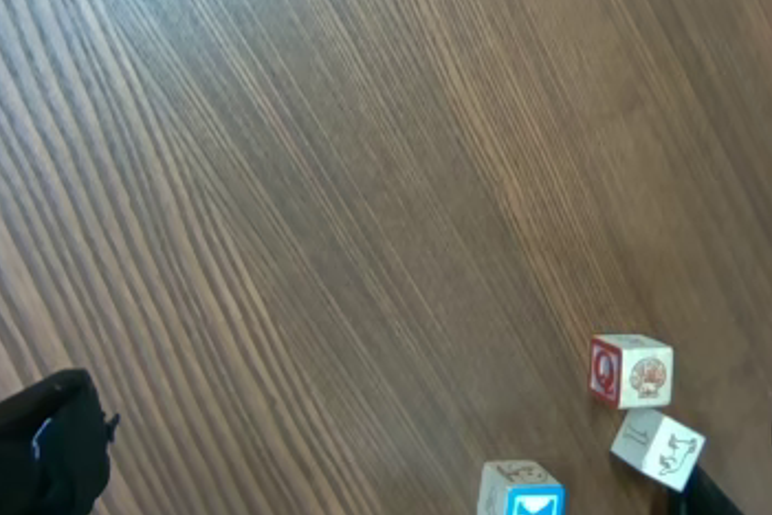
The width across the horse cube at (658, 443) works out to 4.0 cm.
